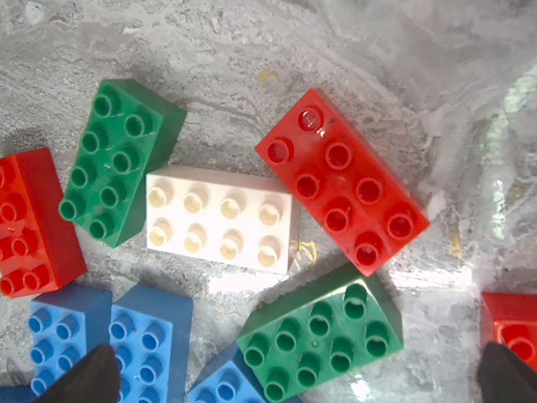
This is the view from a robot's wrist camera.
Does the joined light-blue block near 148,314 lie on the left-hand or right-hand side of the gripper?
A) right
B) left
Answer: B) left
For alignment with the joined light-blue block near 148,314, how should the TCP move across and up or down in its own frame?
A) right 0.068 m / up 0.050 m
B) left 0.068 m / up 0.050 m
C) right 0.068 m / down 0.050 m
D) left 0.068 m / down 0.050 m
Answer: D) left 0.068 m / down 0.050 m
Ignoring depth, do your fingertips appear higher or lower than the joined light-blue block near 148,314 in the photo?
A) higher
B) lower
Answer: B) lower
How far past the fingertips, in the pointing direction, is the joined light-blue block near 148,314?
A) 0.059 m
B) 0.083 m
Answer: A) 0.059 m
